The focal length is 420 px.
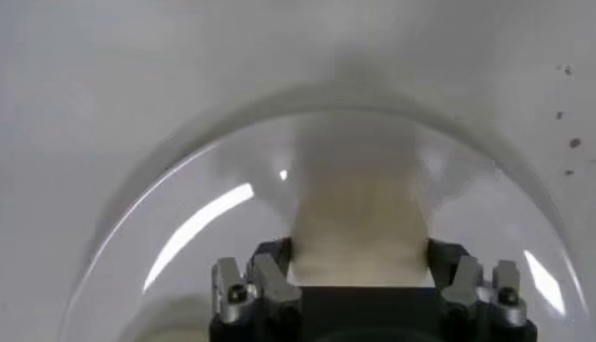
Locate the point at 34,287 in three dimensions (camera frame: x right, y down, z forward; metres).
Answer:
(-0.162, 0.072, 0.275)

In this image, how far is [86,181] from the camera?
0.275 metres

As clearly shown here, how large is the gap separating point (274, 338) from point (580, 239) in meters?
0.236

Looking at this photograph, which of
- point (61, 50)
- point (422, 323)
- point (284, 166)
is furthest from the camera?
point (61, 50)

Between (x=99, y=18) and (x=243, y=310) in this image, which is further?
(x=99, y=18)

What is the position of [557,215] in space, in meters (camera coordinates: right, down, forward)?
(0.178, 0.031, 0.268)

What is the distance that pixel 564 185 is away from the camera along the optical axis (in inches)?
10.53

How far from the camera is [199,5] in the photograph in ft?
0.903

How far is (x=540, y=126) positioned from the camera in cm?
26.8

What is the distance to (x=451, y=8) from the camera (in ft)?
0.888

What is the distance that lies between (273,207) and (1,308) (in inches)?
6.97

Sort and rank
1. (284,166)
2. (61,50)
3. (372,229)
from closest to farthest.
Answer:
(372,229)
(284,166)
(61,50)

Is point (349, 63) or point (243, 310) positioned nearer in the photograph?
point (243, 310)

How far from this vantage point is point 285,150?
0.826 feet

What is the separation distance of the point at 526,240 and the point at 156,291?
0.230m

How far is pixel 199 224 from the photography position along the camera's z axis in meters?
0.259

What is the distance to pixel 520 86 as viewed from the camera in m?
0.269

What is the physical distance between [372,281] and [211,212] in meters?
0.104

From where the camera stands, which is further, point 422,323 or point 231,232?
point 231,232

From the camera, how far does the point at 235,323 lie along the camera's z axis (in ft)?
0.498

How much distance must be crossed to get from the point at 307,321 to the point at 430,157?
0.139m

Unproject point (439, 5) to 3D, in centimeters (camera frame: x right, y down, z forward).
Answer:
(9.7, -11.3, 27.1)

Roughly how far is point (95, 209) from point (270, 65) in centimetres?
14.3
